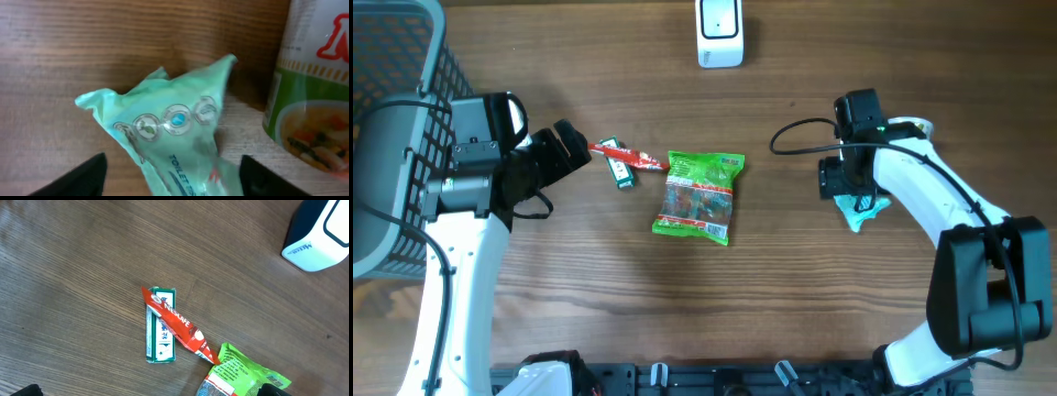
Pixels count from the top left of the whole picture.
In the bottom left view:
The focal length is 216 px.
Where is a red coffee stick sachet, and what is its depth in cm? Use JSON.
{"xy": [178, 326], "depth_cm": 27.8}
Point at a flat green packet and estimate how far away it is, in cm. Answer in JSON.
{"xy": [161, 335], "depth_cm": 27.2}
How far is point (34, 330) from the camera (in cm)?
25.1
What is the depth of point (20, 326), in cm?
24.7
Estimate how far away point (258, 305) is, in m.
0.364
